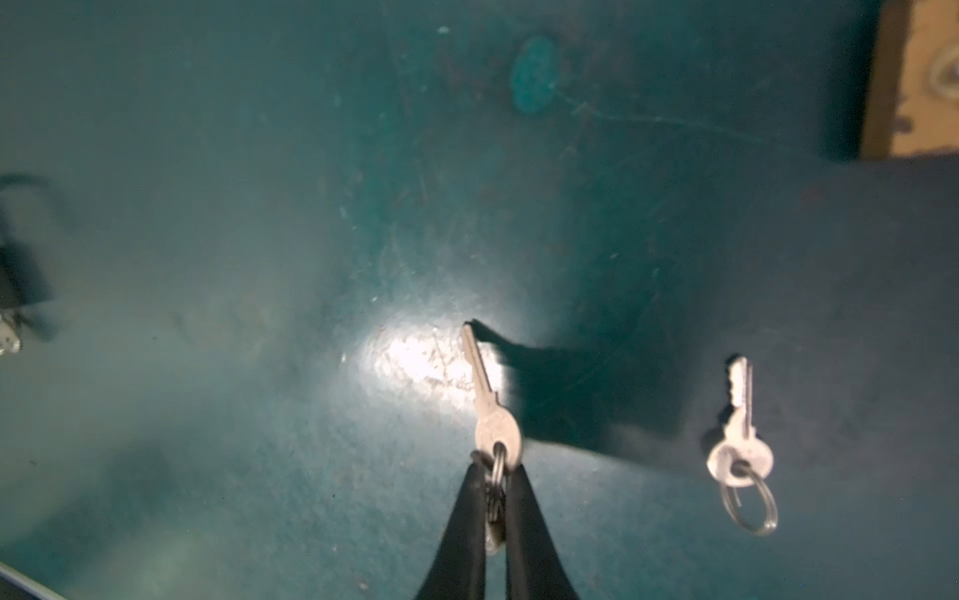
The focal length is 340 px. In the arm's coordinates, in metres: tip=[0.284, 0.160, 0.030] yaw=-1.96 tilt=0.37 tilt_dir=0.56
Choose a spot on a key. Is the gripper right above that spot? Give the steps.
Key: at (497, 428)
Where the gripper would land: (493, 482)
Offset right in the picture ~ 0.000 m
Offset up in the picture ~ 0.015 m
Picture right, in the arm's axes = (cos(yaw), sin(yaw)) = (cos(-1.96), sin(-1.96)) = (-0.379, -0.925)
Picture up, in the arm's axes = (-sin(yaw), cos(yaw)) = (0.925, -0.379)
Move = offset right * picture right + offset up * picture up = 0.000 * (-0.379, -0.925) + 0.015 * (0.925, -0.379) = (0.014, -0.006) m
Goal = tip + move = (0.284, 0.160) + (0.014, -0.006) = (0.298, 0.154) m
Distance to move = sqrt(0.014**2 + (-0.006)**2) = 0.015 m
Lined up (within 0.02 m)? 0.015 < 0.02, so yes
